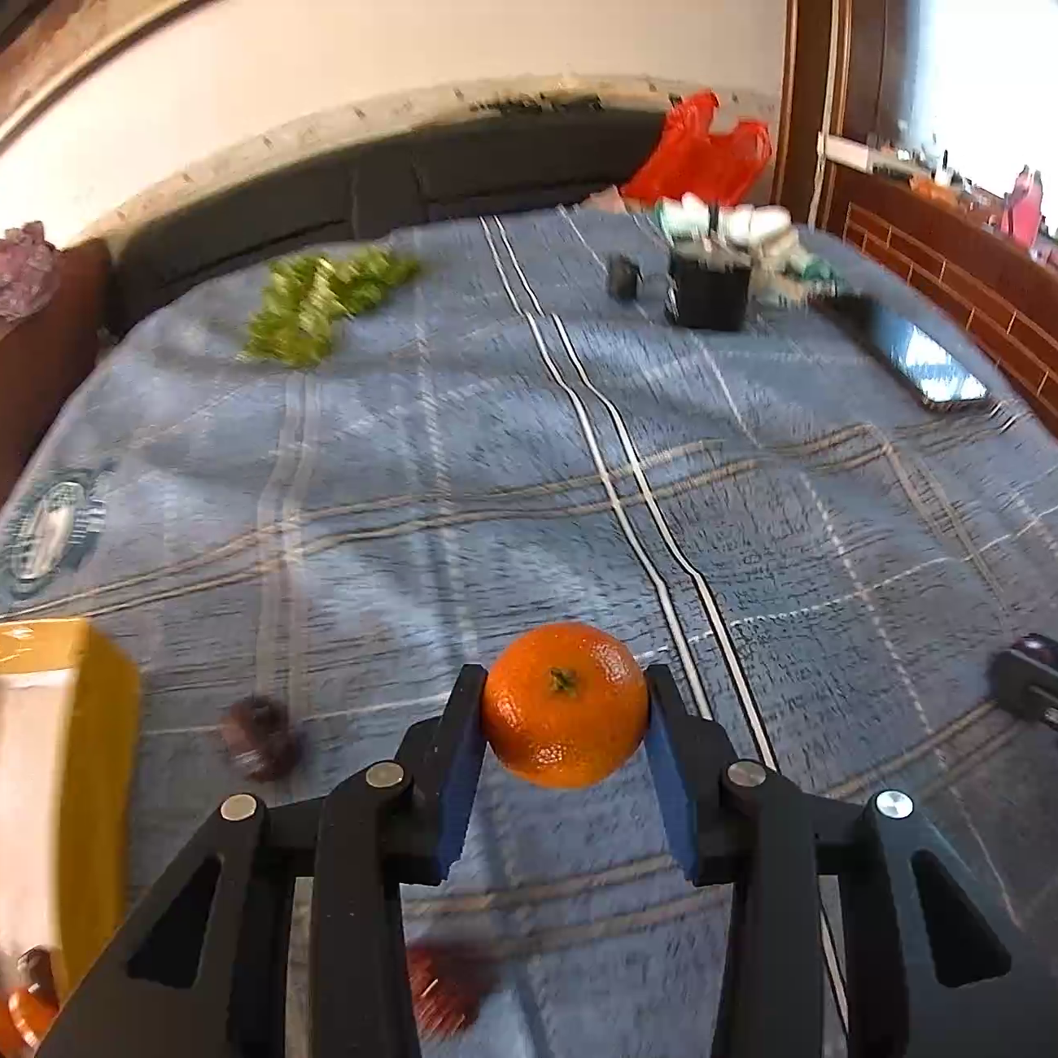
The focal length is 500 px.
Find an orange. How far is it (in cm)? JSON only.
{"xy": [566, 699], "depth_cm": 9.5}
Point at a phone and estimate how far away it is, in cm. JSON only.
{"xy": [941, 383], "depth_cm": 25.0}
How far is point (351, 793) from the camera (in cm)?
6.7
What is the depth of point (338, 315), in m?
0.33
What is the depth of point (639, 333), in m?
0.27
